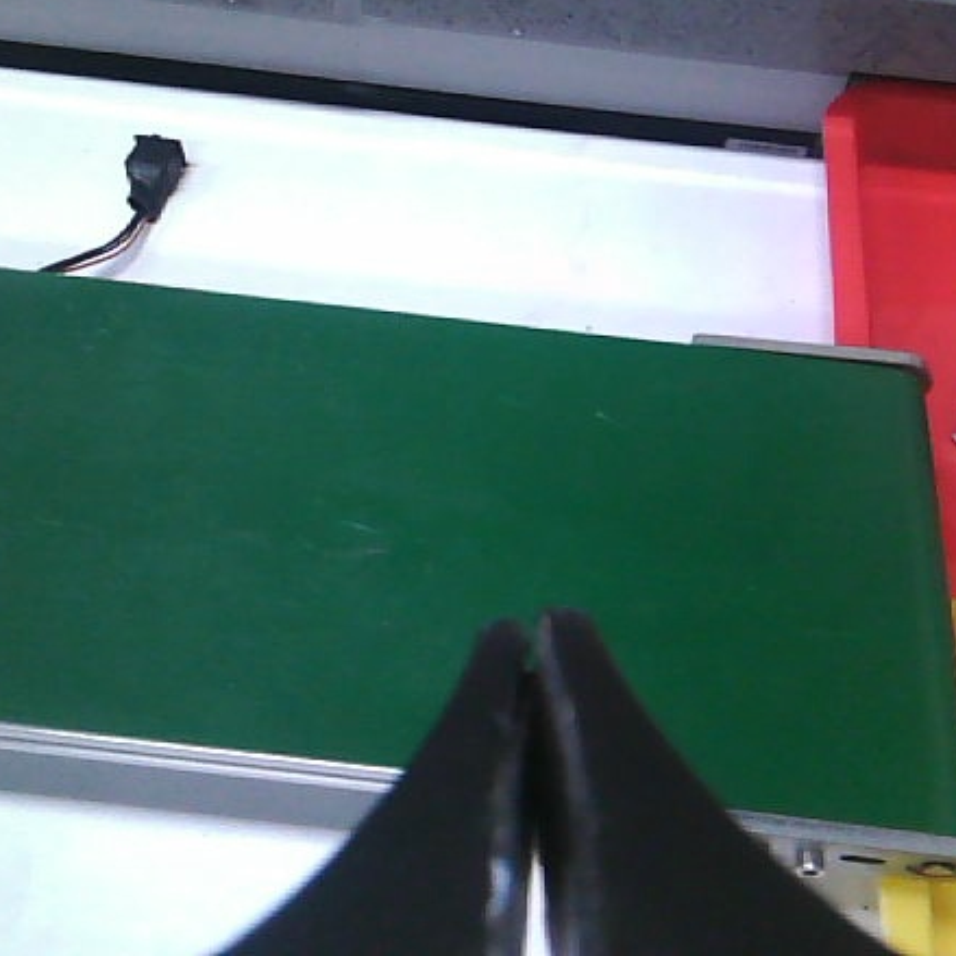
(1) Would the hand remain short of the small black connector at (157, 162) following a 80 cm forward move along its axis? True or false?
Solution: false
(2) Left or right of the claw is the small black connector at (157, 162)?
Solution: left
(3) What's the vertical misalignment between the gripper heading and the small black connector at (157, 162), seen in the wrist cam? I need it in centimetres.
Solution: 0.9 cm up
